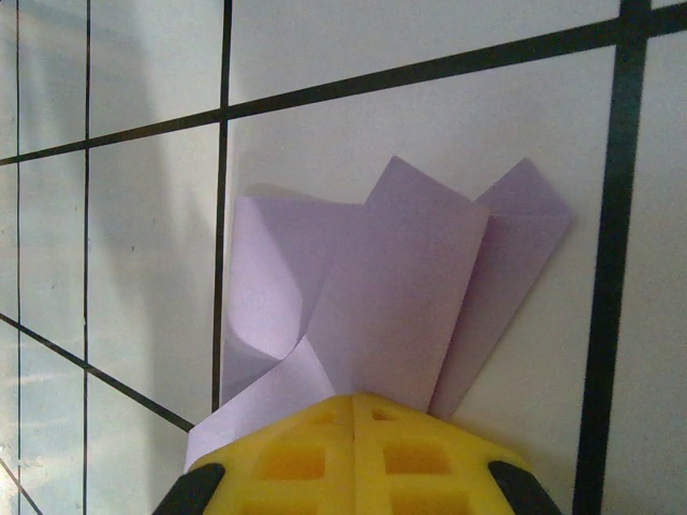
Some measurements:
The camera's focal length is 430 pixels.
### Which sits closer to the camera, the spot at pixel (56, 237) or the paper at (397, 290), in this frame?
paper at (397, 290)

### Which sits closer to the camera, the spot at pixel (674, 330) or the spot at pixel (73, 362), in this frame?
spot at pixel (674, 330)

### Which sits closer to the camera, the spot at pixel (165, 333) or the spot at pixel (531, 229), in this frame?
spot at pixel (531, 229)

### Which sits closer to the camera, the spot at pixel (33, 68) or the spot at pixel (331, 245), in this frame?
spot at pixel (331, 245)

